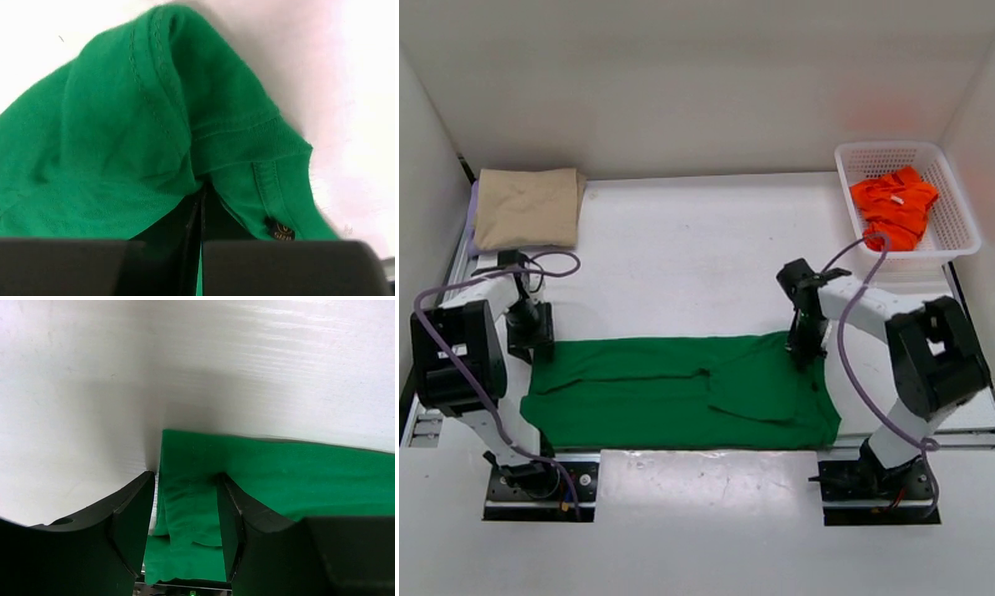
> what depth is the small dark label at [281, 232] at
Use centimeters.
around 16.2 cm
> How close are the fingertips to the green t-shirt at [154, 118], distance-wise in centimeters?
around 5.6 cm
> If I wanted my jaws lined up with the small dark label at [281, 232], how far would I slide sideways in centimeters?
4.2 cm to the right
